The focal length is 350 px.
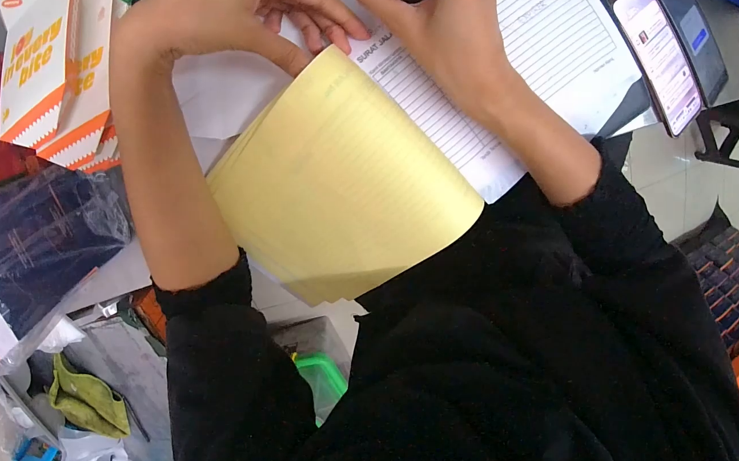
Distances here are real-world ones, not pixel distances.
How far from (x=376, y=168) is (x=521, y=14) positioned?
0.530ft

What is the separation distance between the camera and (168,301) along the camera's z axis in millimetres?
255

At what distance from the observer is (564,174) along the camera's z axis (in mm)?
212

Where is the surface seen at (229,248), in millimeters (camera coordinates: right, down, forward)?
(-115, 15, 271)

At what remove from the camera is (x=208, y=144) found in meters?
0.263

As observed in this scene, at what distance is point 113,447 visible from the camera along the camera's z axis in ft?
1.653

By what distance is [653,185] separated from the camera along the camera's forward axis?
40.54 inches

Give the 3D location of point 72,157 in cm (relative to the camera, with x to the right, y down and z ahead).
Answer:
(-22.9, -5.7, 19.4)

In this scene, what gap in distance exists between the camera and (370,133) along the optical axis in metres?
0.219

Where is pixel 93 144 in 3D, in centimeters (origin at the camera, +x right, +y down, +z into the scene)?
(-20.1, -6.3, 19.0)

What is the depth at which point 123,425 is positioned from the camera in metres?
0.461

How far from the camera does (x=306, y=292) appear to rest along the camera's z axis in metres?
0.326

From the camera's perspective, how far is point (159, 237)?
0.208m

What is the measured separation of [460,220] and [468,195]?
0.019 meters
